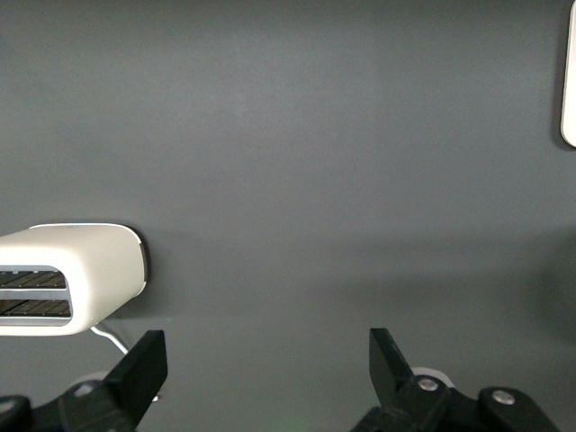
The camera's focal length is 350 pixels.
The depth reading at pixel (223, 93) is 0.544 metres.
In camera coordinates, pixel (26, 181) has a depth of 0.604 metres.
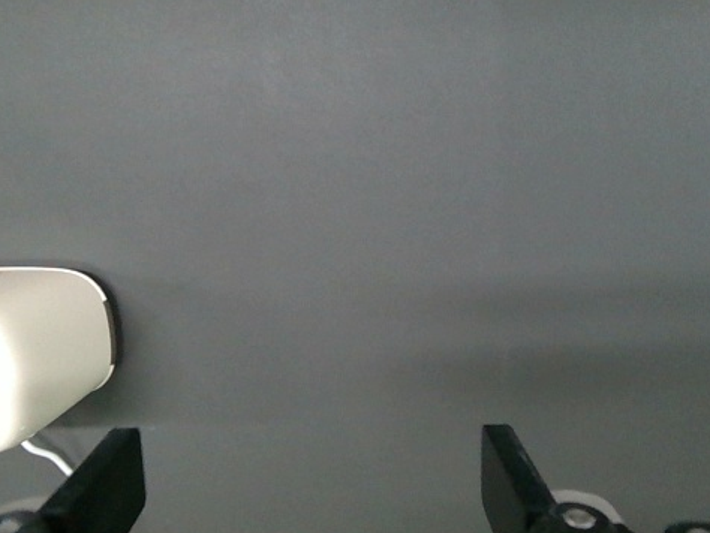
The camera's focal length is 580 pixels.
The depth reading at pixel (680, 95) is 0.512 metres.
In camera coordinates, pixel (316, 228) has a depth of 0.567 metres.
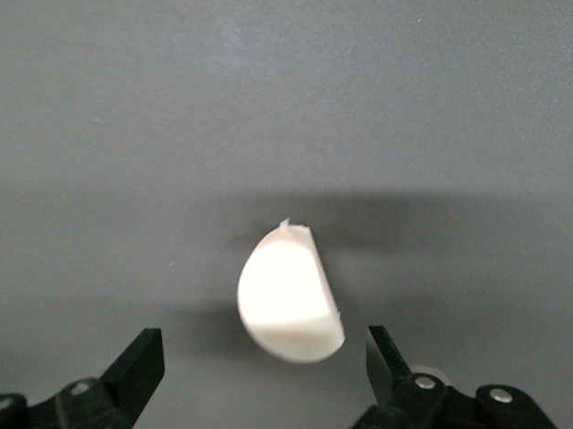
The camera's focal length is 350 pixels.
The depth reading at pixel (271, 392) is 0.201 metres.
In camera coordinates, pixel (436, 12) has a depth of 0.158 metres.
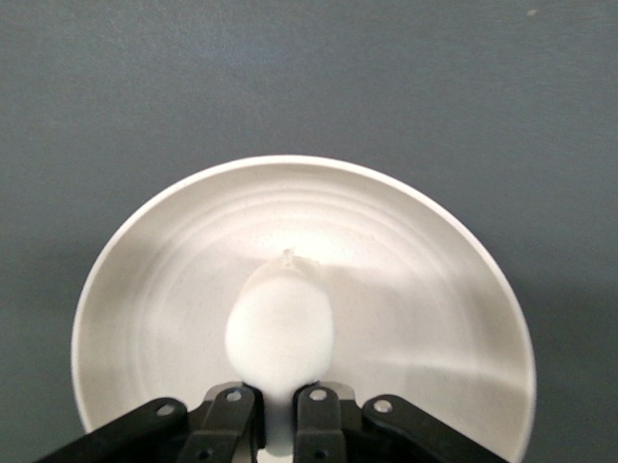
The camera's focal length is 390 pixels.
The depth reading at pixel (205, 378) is 0.192 metres.
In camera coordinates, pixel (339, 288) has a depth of 0.180 metres.
